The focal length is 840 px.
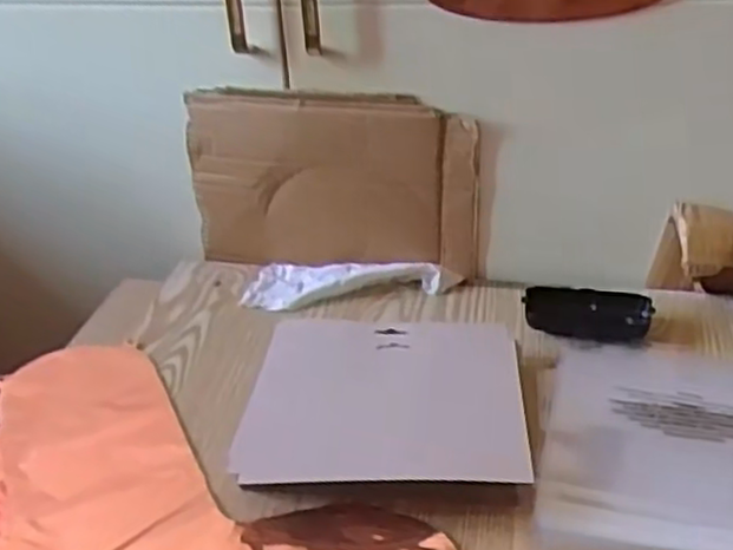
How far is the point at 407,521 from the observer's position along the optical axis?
0.565 metres

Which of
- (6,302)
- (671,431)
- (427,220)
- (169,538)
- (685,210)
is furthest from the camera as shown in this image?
(6,302)

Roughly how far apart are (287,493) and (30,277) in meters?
0.709

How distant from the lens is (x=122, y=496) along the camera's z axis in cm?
60.3

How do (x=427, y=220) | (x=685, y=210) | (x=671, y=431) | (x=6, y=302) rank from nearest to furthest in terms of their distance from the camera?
(x=671, y=431) < (x=685, y=210) < (x=427, y=220) < (x=6, y=302)

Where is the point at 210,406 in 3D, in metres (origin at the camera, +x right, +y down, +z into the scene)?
(-0.126, 0.107, 0.692)

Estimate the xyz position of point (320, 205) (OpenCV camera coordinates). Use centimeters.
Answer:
(-4.7, -7.1, 87.1)

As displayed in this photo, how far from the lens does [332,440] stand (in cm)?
61.3

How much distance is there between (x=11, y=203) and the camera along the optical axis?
1116 mm

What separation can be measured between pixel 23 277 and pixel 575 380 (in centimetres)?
80.2

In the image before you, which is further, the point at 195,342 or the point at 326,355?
the point at 195,342

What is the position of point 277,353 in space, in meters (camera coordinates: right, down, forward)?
(-0.072, 0.064, 0.694)

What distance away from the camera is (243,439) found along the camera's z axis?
0.600m

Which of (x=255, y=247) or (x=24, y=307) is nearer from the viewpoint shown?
(x=255, y=247)

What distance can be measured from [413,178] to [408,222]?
0.053 meters

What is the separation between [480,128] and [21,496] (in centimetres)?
48.4

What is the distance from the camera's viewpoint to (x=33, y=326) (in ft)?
3.883

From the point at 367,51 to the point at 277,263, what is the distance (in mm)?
247

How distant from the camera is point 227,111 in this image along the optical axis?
2.718ft

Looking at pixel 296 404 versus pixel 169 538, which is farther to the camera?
pixel 296 404

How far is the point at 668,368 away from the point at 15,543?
510 millimetres

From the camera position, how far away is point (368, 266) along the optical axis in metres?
0.841

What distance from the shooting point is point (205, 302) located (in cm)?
83.9
